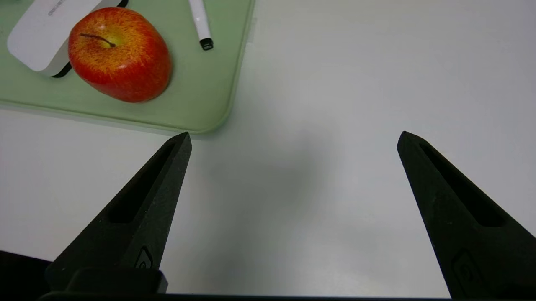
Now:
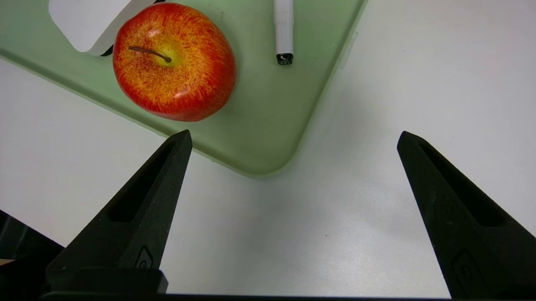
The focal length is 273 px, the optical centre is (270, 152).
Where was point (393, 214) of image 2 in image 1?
[316, 135]
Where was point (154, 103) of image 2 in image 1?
[105, 73]
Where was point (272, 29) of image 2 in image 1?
[193, 28]
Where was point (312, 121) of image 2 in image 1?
[237, 83]
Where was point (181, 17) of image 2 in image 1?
[118, 12]
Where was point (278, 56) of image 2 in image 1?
[201, 42]
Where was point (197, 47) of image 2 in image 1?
[133, 28]
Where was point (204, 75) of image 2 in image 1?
[142, 47]
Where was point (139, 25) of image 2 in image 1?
[86, 21]
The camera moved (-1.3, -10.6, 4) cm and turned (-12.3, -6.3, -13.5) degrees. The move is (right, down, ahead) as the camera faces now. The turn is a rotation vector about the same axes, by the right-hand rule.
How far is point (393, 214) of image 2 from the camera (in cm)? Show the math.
In image 1: (316, 135)
Lens distortion: small
Corrected for the turn = (316, 135) rotated by (12.3, 6.3, 13.5) degrees = (360, 89)
Shift in y = 89 - 214 = -125 px
Pixels from centre = 89 - 152 = -63 px
Depth = (focal length · move down - pixels from centre · move ahead) / shift = (273 · (-10.6) - (-63) · 4) / (-125) = (-2893.8 - (-252)) / (-125) = -2641.8 / (-125) = 21.1 cm
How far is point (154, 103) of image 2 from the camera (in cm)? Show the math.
In image 1: (105, 73)
Lens distortion: small
Corrected for the turn = (105, 73) rotated by (12.3, 6.3, 13.5) degrees = (159, -25)
Shift in y = -25 - 103 = -128 px
Pixels from centre = -25 - 152 = -177 px
Depth = (focal length · move down - pixels from centre · move ahead) / shift = (273 · (-10.6) - (-177) · 4) / (-128) = (-2893.8 - (-708)) / (-128) = -2185.8 / (-128) = 17.1 cm
